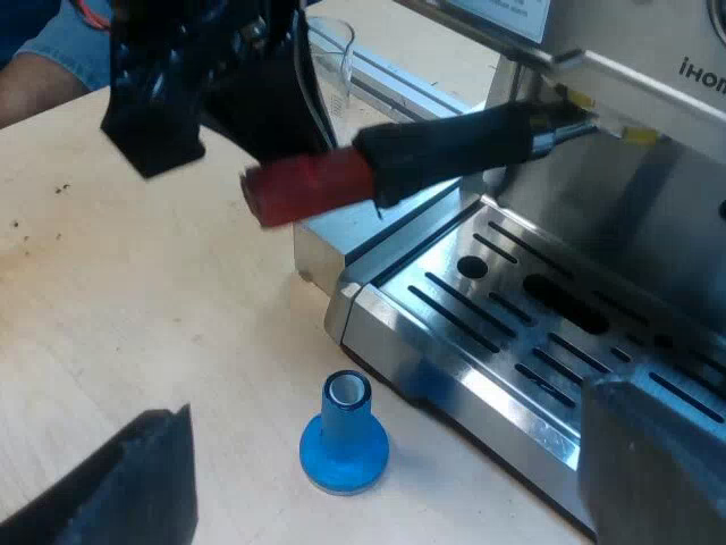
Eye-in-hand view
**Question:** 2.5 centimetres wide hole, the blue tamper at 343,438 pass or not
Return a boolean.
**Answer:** false

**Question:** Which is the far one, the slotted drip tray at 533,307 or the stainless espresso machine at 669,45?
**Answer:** the slotted drip tray

